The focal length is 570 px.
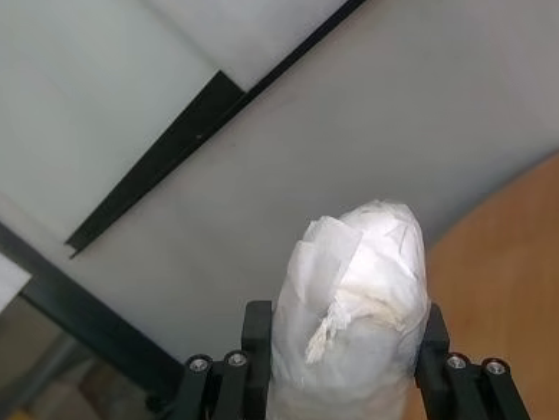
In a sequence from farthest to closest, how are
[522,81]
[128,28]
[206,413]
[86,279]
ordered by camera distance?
[86,279] → [128,28] → [522,81] → [206,413]

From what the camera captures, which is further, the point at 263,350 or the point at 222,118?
the point at 222,118

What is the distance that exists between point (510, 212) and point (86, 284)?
75.87 inches

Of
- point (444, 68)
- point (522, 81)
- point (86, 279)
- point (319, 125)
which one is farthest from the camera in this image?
point (86, 279)

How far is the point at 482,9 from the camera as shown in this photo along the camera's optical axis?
1.585ft

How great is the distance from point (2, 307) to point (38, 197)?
67.3 cm

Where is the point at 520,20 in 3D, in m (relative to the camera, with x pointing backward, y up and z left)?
(-0.472, 0.164, -0.210)

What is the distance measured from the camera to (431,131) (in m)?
0.634

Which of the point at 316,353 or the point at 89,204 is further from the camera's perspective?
the point at 89,204

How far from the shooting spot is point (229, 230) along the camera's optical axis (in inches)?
44.46

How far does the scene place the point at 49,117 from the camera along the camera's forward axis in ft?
3.882

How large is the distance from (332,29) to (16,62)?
755 millimetres

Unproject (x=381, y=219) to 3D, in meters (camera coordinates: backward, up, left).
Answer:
(-0.155, -0.002, -0.028)

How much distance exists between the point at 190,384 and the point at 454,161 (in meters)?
0.566

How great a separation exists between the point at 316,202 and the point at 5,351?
2495 millimetres

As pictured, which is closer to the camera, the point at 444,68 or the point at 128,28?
the point at 444,68

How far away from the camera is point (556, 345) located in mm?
388

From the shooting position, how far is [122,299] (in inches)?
81.56

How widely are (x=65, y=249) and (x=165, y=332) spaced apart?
1.544 feet

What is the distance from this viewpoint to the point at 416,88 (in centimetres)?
59.6

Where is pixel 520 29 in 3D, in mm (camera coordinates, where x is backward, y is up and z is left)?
(-479, 159, -212)

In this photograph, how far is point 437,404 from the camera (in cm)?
14.3

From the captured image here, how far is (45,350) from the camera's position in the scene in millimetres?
2695
